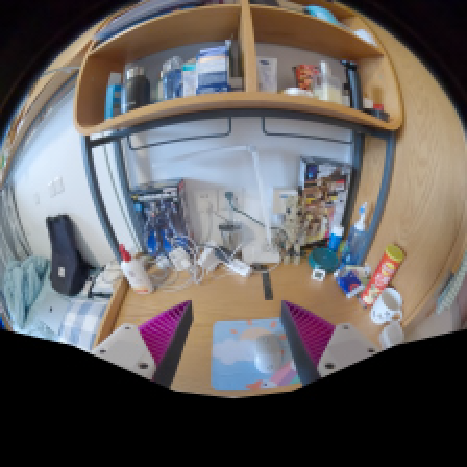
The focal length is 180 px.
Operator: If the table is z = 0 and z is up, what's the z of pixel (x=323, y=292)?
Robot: 0.0 in
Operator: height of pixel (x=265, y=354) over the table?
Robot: 1.5 in
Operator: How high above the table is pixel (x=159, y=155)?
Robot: 15.7 in
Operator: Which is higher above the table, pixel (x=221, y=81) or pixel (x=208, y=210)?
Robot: pixel (x=221, y=81)
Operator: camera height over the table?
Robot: 18.6 in
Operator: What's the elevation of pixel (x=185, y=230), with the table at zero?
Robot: 5.0 in
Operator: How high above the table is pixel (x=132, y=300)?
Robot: 0.0 in
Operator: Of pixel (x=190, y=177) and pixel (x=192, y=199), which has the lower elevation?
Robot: pixel (x=192, y=199)
